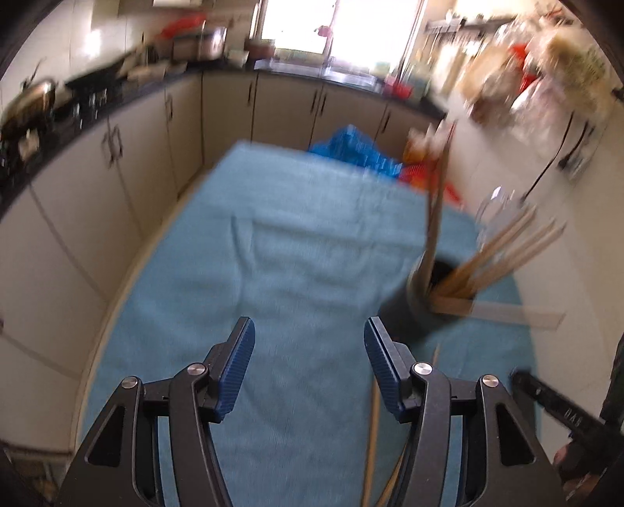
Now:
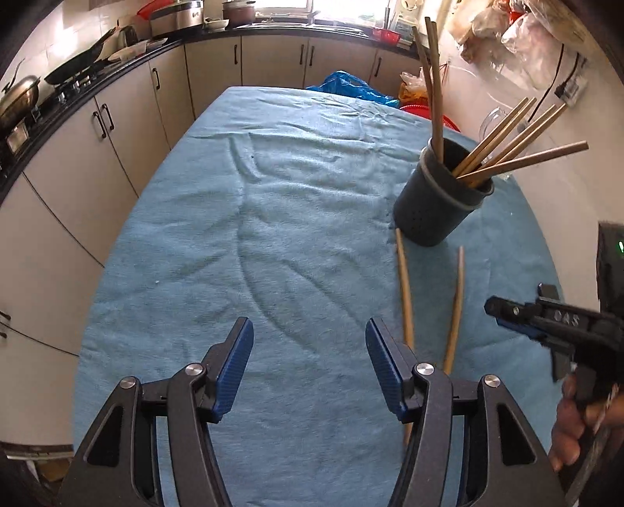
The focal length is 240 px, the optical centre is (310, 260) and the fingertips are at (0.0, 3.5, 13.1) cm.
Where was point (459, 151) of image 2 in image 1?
[447, 267]
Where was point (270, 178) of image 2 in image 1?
[267, 270]
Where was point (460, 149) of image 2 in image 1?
[448, 267]
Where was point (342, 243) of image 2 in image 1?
[327, 343]
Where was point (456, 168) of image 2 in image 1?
[443, 283]
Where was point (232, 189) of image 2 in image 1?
[230, 279]
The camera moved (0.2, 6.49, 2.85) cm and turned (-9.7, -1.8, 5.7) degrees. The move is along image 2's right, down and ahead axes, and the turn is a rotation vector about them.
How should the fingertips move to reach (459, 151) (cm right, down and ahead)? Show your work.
In image 1: (447, 267)
Lens distortion: too large to triangulate
Depth by eye ≈ 20.5 cm
Right of the camera ≈ 16.3 cm
Down from the camera ≈ -11.9 cm
Offset = (right, down, depth) − fingertips = (16.3, -11.9, 20.5) − (0.0, 3.5, 13.1) = (16.3, -15.4, 7.4) cm
Between the fingers? no
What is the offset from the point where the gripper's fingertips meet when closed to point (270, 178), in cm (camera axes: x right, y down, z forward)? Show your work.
In image 1: (267, 270)
Lens distortion: too large to triangulate
Depth by eye ≈ 27.3 cm
Right of the camera ≈ -4.8 cm
Down from the camera ≈ -9.8 cm
Offset = (right, down, depth) − fingertips = (-4.8, -9.8, 27.3) − (0.0, 3.5, 13.1) = (-4.8, -13.3, 14.2) cm
Between the fingers? no
